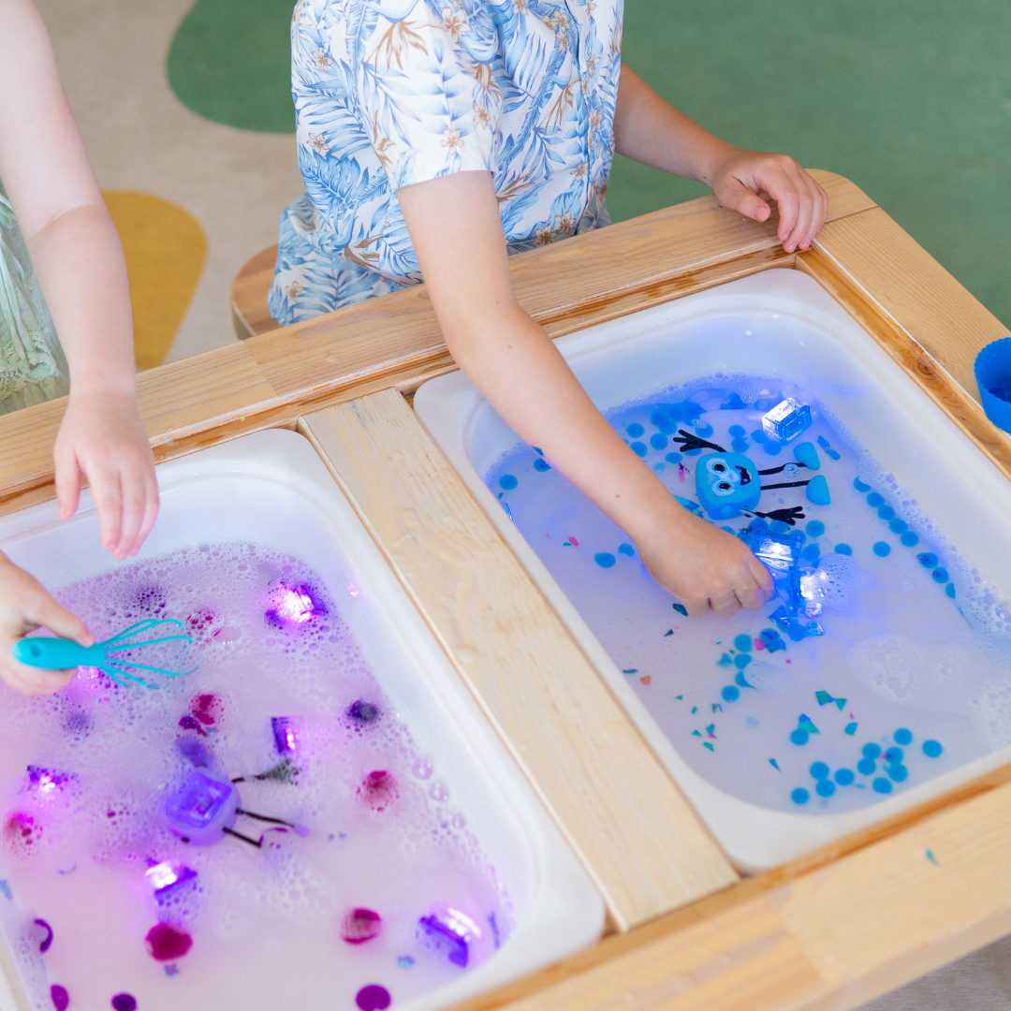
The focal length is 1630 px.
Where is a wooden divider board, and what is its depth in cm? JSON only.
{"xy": [522, 665], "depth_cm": 112.2}
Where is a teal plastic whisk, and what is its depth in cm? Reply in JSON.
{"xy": [101, 652], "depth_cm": 114.1}
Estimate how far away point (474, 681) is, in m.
1.12
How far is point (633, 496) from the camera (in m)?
1.27
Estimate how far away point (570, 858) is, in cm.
104.5
